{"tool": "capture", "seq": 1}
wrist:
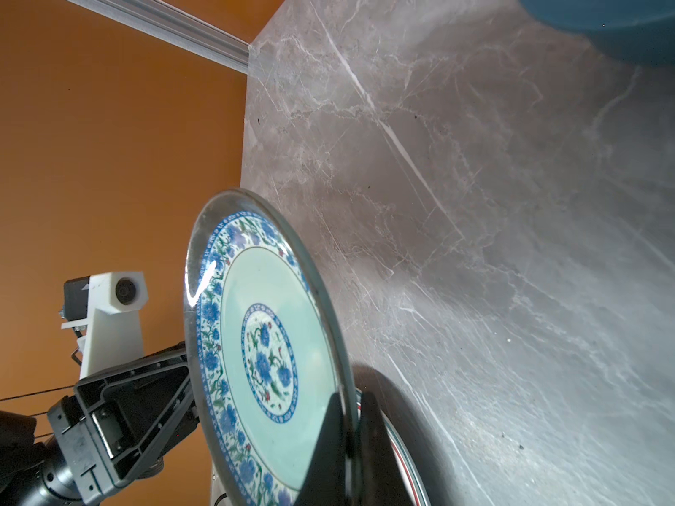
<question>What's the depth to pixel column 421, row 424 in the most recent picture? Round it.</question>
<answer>0.22 m</answer>
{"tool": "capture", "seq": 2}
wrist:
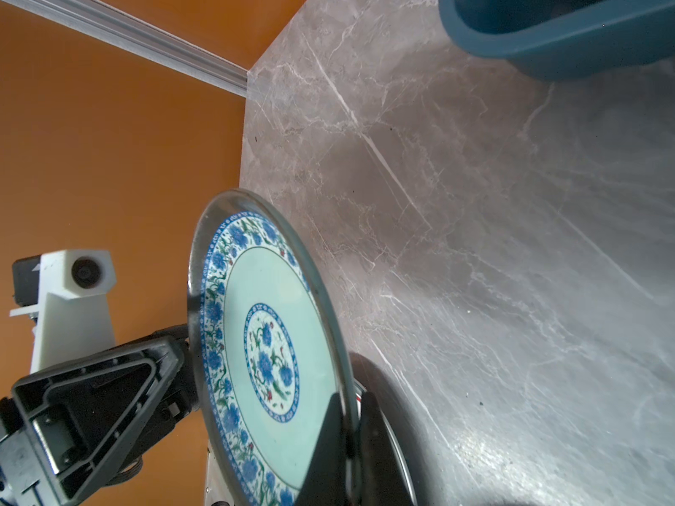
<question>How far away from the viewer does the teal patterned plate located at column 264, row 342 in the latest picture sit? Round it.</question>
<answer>0.14 m</answer>
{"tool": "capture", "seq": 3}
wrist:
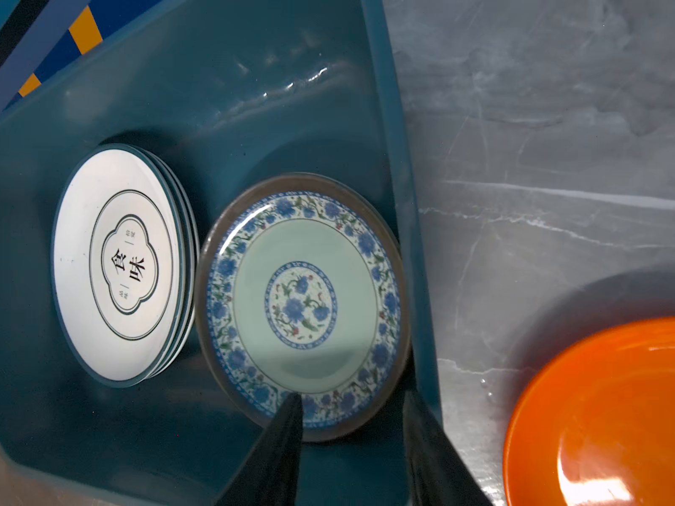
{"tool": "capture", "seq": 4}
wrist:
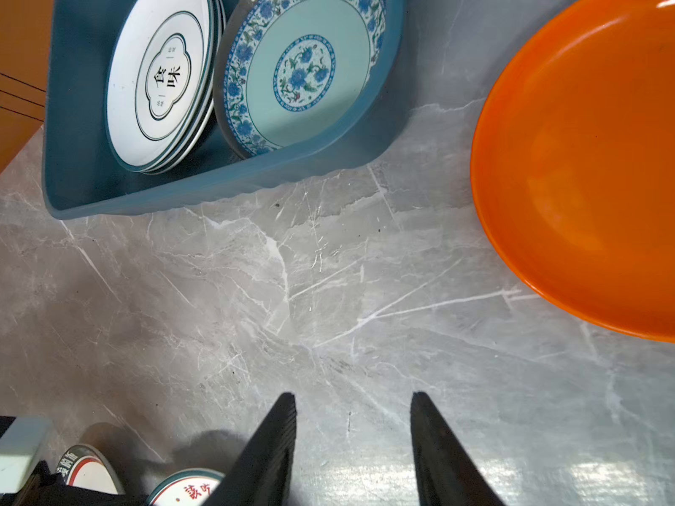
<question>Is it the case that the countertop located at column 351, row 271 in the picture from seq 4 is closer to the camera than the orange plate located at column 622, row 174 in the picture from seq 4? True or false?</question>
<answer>false</answer>
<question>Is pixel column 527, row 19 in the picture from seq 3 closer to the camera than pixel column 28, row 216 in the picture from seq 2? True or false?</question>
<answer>true</answer>
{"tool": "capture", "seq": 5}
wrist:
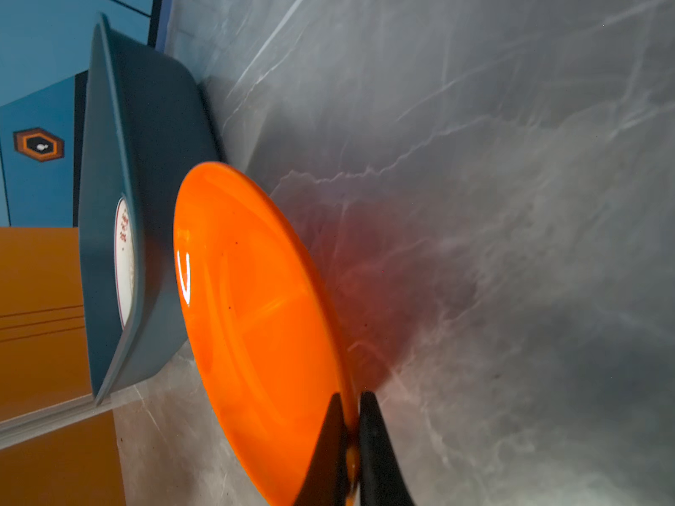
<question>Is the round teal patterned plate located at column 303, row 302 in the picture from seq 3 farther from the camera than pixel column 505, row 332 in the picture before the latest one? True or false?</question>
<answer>true</answer>
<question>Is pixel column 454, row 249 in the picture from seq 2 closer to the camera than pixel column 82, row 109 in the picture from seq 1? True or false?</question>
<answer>true</answer>
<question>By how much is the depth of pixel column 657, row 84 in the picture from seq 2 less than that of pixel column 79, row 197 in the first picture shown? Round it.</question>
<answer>0.38 m</answer>
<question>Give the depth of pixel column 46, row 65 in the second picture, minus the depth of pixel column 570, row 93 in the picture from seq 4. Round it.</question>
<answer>0.36 m</answer>
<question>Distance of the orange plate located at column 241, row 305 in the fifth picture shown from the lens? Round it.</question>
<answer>0.15 m</answer>
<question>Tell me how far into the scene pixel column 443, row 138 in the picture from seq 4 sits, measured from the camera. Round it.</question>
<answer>0.17 m</answer>
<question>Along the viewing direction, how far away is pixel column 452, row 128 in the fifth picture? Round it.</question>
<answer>0.11 m</answer>
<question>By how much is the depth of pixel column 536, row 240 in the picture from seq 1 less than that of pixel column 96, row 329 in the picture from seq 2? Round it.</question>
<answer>0.06 m</answer>
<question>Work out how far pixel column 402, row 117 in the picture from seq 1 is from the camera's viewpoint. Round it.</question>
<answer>0.24 m</answer>
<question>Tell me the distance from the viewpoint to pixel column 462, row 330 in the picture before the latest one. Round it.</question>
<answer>0.16 m</answer>
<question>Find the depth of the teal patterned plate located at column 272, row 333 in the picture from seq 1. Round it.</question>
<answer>0.14 m</answer>
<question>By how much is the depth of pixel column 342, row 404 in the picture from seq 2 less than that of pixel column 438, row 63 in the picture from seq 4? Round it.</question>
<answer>0.09 m</answer>
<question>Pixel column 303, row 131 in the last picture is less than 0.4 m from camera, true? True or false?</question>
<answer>true</answer>
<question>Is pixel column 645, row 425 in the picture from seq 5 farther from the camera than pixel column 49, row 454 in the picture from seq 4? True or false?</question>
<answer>false</answer>
